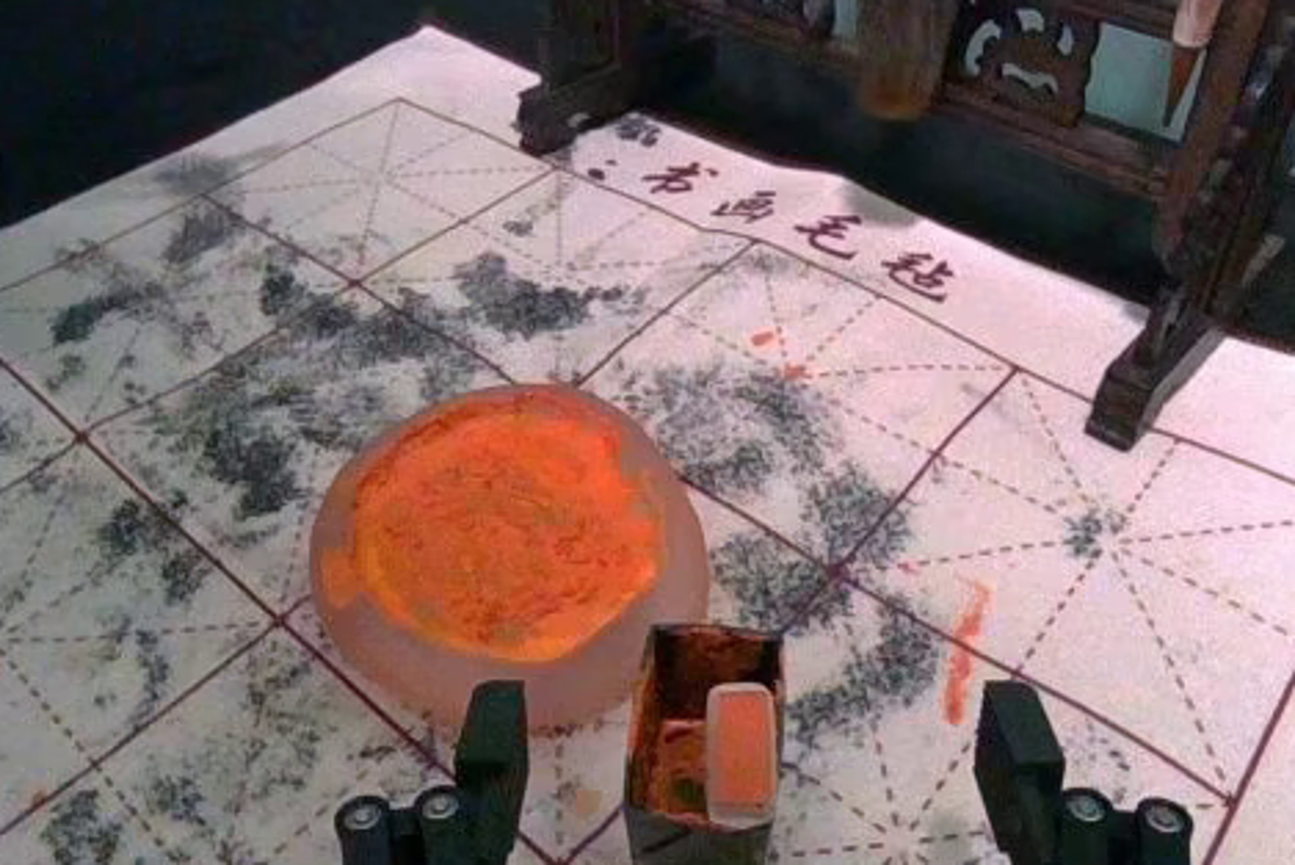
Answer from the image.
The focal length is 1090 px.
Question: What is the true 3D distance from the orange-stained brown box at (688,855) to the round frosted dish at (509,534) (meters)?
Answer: 0.096 meters

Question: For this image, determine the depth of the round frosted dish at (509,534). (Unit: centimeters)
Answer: 26.1 centimeters

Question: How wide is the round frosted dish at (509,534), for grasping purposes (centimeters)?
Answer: 8.7 centimeters

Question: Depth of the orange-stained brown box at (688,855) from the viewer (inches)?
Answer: 7.4 inches

